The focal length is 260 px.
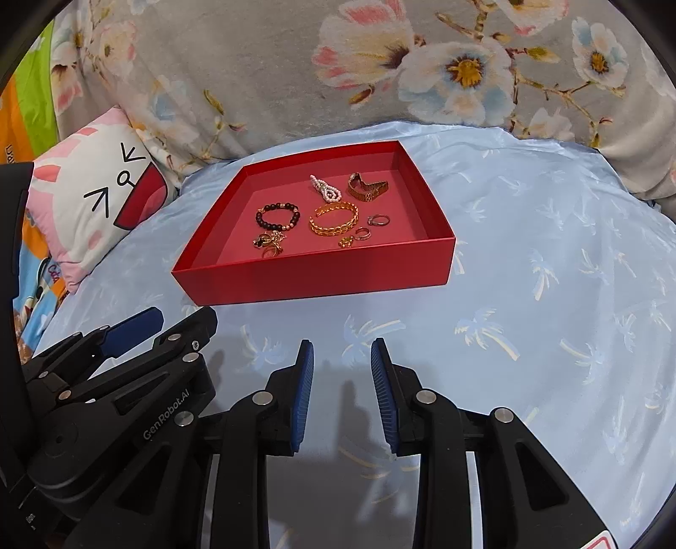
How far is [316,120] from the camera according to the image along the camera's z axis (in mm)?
437

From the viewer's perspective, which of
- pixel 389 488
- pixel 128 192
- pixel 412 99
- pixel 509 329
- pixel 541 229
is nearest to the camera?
pixel 389 488

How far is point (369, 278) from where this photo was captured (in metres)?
0.21

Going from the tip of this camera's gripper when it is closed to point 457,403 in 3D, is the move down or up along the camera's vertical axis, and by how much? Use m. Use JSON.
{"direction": "down", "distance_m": 0.039}

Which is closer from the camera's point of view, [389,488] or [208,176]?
[389,488]

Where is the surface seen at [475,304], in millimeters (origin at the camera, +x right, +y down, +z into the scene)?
(110, 16, 191)

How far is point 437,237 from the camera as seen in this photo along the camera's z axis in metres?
0.22

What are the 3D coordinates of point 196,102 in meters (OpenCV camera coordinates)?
(-0.296, -0.376, 0.382)

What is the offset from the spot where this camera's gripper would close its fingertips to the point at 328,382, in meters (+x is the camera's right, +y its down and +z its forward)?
(-0.008, 0.030, 0.039)

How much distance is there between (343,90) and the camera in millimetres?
377

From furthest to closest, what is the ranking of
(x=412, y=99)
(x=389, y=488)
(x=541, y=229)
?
(x=412, y=99)
(x=541, y=229)
(x=389, y=488)

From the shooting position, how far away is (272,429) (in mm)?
68

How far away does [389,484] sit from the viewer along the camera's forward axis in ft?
0.38

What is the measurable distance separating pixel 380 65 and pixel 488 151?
23.1 cm

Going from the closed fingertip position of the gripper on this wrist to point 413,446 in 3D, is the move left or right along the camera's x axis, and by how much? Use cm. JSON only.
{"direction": "right", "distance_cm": 2.1}

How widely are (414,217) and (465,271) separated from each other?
95 mm

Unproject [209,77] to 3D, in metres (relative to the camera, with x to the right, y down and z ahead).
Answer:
(-0.250, -0.399, 0.337)

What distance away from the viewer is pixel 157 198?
492 mm

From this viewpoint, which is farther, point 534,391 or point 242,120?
point 242,120

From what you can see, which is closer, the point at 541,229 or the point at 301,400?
the point at 301,400

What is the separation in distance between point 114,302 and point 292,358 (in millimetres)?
300

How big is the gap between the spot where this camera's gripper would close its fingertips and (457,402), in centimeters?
8.4

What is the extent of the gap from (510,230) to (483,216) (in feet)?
0.12

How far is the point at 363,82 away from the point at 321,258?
0.38 metres

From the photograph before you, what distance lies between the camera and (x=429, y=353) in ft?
0.56

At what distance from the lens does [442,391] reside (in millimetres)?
150

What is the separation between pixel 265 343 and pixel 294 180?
280 mm
